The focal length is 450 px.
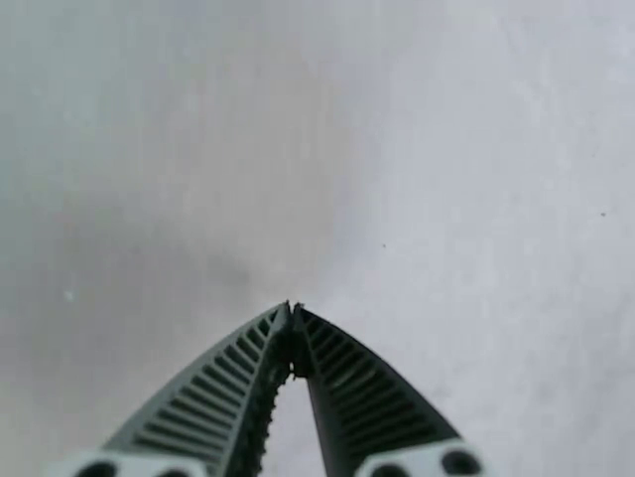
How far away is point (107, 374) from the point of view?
127 millimetres

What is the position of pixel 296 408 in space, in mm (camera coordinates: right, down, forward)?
(-6, 49, 131)

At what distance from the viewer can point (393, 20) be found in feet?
0.396

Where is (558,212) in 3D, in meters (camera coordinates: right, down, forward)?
(0.069, -0.008, 0.130)

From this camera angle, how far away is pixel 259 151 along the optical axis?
12.2 centimetres

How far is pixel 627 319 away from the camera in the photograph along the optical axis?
5.30 inches

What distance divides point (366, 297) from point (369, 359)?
0.101 ft

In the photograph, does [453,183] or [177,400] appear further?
[453,183]

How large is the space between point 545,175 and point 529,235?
1.7 cm

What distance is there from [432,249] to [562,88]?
0.188 feet

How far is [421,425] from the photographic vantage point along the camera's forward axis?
8.4 centimetres

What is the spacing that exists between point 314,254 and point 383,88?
0.049 meters

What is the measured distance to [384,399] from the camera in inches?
3.53

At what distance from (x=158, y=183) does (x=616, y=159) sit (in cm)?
13.0

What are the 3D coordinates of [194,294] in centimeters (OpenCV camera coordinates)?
(-3.4, 1.5, 12.6)

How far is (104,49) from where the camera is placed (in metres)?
0.117

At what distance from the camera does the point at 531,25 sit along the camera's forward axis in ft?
0.405

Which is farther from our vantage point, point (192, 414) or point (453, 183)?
point (453, 183)

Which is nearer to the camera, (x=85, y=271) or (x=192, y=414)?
(x=192, y=414)

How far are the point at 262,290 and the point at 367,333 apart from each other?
0.107 feet

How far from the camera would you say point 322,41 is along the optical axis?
0.120 meters
